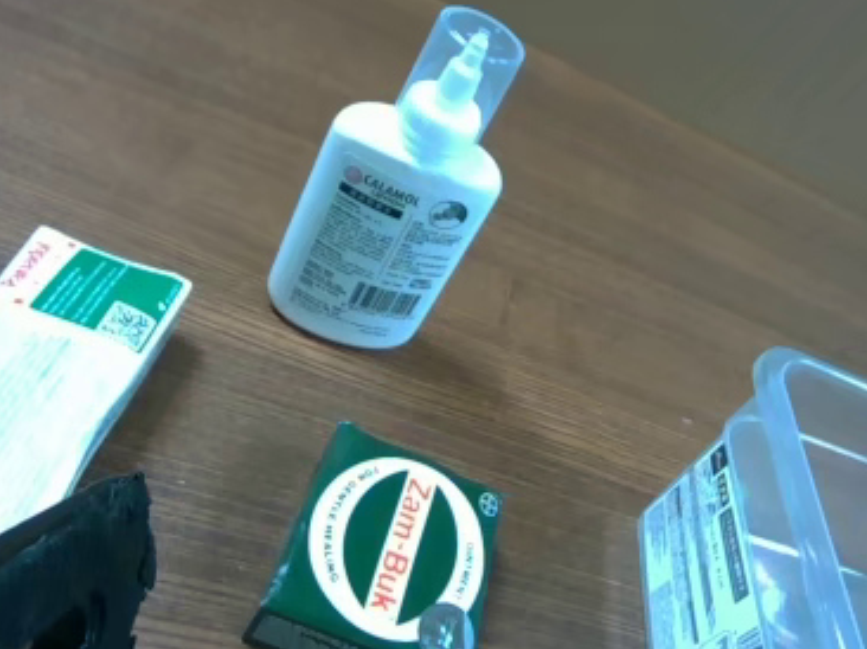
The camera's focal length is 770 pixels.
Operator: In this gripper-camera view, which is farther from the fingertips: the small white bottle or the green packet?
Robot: the small white bottle
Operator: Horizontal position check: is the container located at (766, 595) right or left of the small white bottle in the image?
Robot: right
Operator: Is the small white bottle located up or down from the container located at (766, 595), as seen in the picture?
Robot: up
